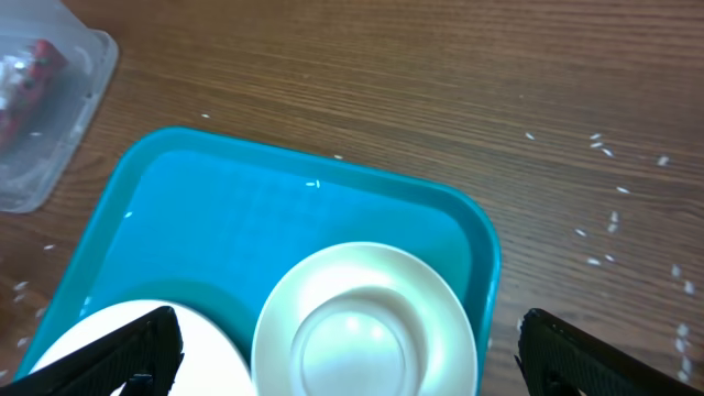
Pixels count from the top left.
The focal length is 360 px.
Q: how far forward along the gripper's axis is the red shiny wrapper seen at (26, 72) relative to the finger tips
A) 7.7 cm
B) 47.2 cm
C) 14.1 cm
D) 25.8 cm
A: D) 25.8 cm
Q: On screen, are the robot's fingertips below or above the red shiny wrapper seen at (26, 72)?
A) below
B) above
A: A) below
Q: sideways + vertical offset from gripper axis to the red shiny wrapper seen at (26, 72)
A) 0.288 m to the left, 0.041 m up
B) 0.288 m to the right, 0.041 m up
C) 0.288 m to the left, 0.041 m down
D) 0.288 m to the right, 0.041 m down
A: A) 0.288 m to the left, 0.041 m up
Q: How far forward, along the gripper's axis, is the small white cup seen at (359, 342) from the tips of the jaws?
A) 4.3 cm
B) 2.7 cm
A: A) 4.3 cm
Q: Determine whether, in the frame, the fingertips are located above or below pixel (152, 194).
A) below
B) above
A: A) below
